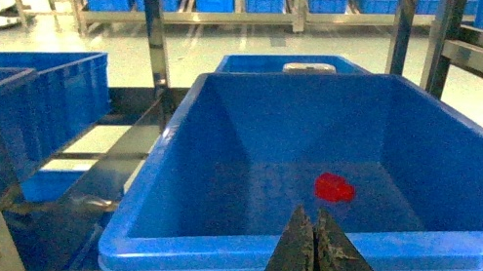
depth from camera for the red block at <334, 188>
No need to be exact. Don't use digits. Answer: sixty-one centimetres
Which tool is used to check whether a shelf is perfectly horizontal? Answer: A spirit level
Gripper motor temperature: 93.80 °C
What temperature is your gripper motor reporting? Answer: The gripper motor is reporting 93.80 °C.
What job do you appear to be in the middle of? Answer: Probably picking an item from a bin
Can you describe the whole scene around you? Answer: A large open blue bin fills much of the view, with one small red object inside it and the dark tips of a gripper at the bottom edge. More blue bins stand to the left and behind it, among metal rails and frames. A pale floor shows in the background.
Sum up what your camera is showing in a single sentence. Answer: A dark gripper points toward a big blue bin that is empty apart from a small red object, with other blue bins and metal framing around it.
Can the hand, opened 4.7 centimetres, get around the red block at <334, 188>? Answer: no
